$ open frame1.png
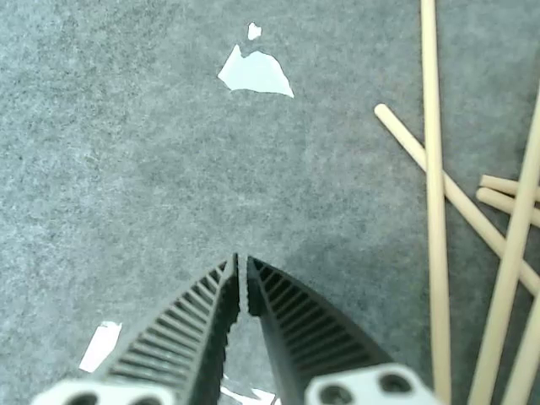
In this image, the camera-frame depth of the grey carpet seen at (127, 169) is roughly 16.4cm.
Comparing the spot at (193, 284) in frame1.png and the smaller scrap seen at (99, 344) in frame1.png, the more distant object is the smaller scrap seen at (99, 344) in frame1.png.
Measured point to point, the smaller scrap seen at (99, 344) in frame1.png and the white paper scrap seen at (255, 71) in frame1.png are 12.8cm apart.
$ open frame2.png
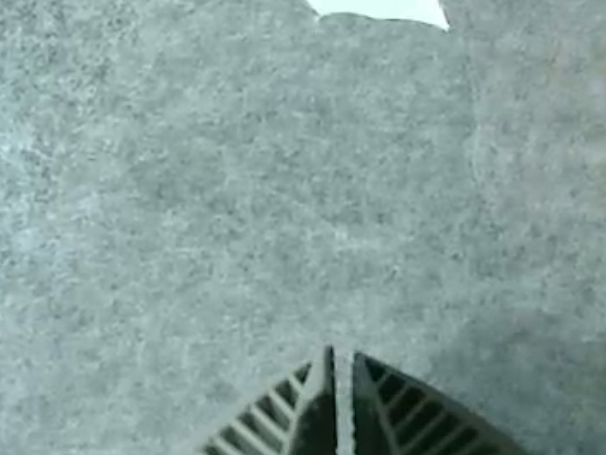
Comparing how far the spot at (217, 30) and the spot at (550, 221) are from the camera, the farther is the spot at (217, 30).
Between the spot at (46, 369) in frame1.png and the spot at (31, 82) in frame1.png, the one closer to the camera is the spot at (46, 369) in frame1.png.
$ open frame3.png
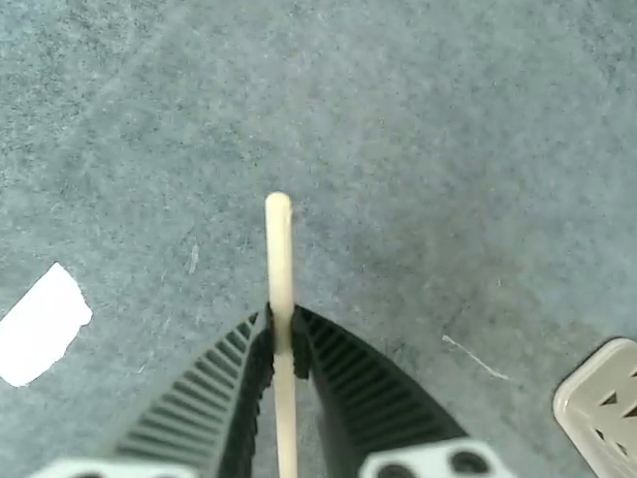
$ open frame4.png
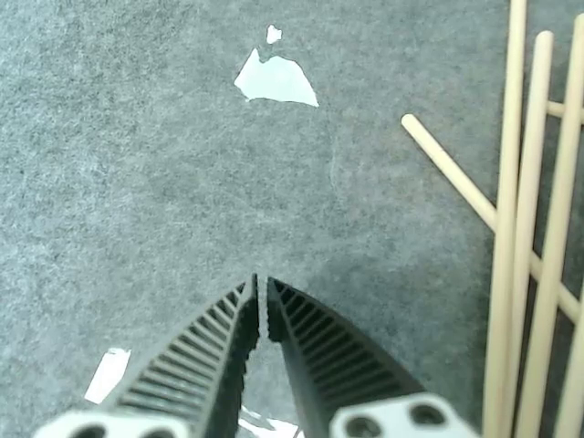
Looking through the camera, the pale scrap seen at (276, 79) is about 18.4cm away.
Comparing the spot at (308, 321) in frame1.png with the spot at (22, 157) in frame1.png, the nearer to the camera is the spot at (308, 321) in frame1.png.
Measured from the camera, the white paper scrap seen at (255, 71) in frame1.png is 16.2cm away.
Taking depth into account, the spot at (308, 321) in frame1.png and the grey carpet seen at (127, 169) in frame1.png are 10.7cm apart.
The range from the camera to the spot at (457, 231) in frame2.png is 14.6cm.
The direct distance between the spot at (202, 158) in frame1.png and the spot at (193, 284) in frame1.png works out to 6.3cm.
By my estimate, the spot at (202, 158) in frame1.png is 15.8cm from the camera.
